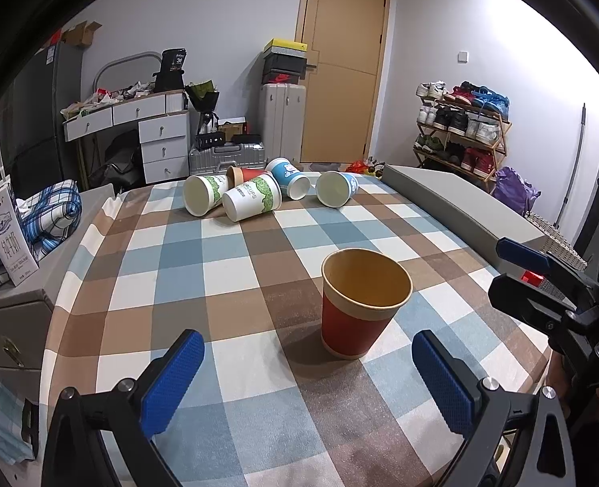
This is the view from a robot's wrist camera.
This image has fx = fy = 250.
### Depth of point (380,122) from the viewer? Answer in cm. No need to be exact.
roughly 229 centimetres

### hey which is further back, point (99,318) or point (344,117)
point (344,117)

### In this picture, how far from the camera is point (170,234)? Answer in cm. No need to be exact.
roughly 36 centimetres

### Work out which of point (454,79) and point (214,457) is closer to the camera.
point (214,457)

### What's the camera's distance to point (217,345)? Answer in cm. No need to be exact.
roughly 21 centimetres

